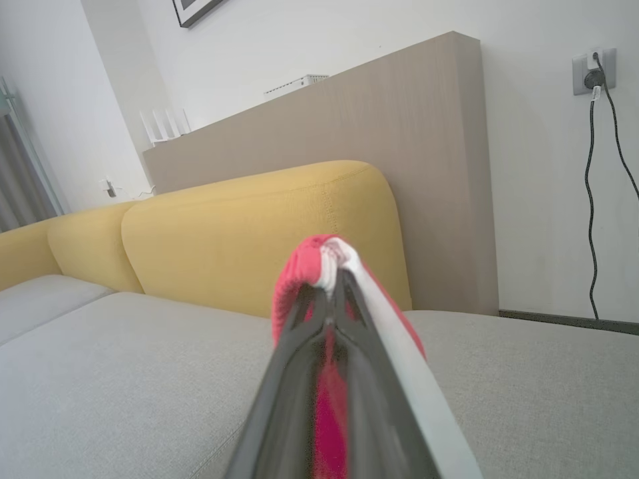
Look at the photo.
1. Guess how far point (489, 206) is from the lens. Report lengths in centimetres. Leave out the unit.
94.4
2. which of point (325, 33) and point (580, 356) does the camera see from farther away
point (325, 33)
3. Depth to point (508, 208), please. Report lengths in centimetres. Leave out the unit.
96.6
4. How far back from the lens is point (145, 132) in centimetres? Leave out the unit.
165.8
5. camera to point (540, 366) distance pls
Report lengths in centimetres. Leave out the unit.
43.9
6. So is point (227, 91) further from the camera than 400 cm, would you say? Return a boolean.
False
